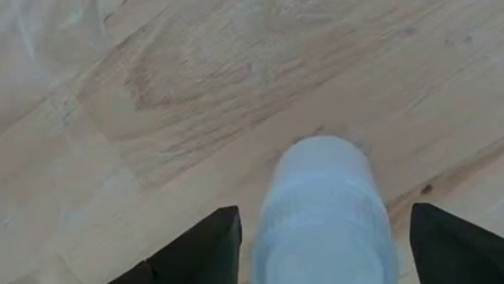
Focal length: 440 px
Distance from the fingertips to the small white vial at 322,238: 0.5 inches.
